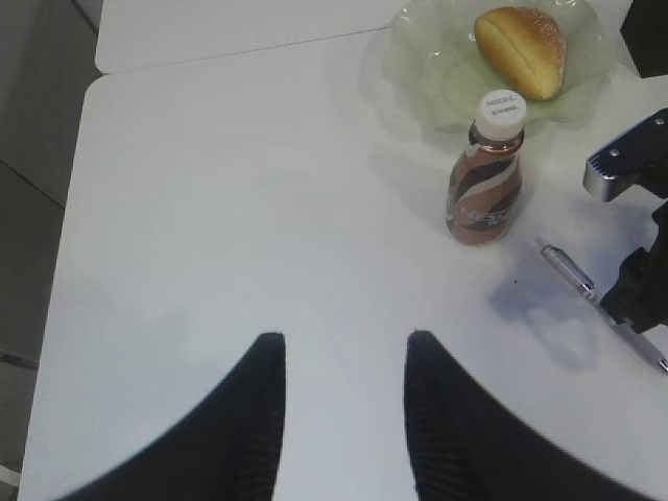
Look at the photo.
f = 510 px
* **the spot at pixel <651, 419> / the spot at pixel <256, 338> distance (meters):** 0.320
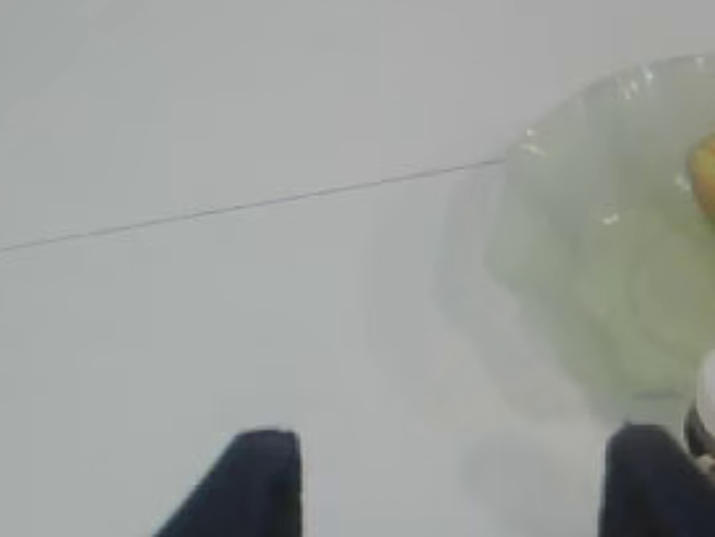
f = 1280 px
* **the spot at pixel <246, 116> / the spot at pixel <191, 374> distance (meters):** 0.180
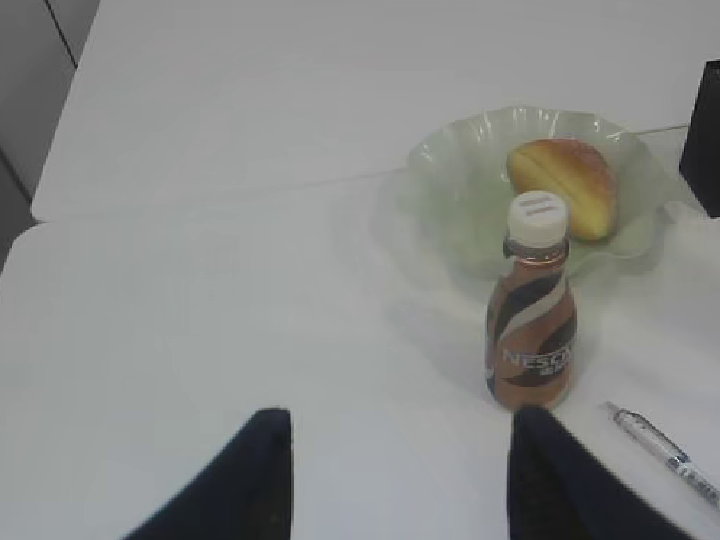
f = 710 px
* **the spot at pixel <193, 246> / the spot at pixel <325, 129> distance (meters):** 0.202
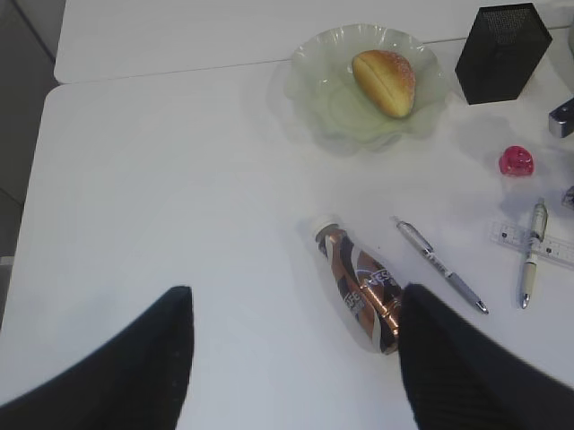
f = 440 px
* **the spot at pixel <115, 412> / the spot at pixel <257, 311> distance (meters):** 0.441
